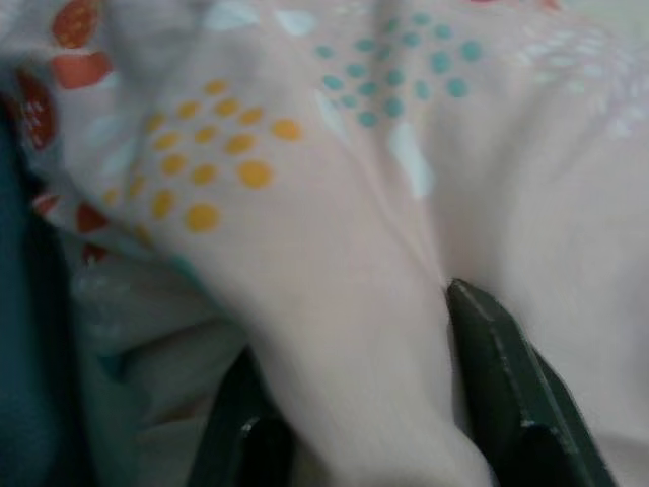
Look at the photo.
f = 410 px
point 135,30 camera distance: 112 mm
point 516,86 camera depth: 110 mm
point 325,116 or point 115,35 nearer camera: Point 325,116
point 485,277 observed depth: 95 mm
depth of point 365,122: 104 mm
